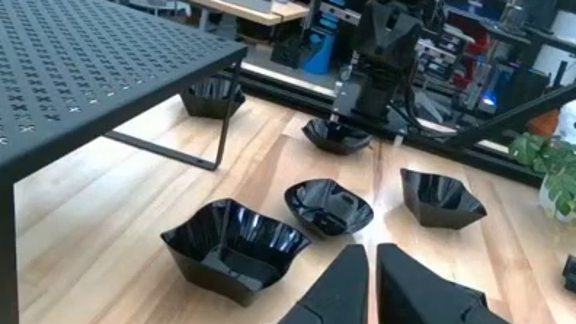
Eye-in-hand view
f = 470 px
The width across the small black plate at column 332, row 211 works out to 7.8 centimeters.
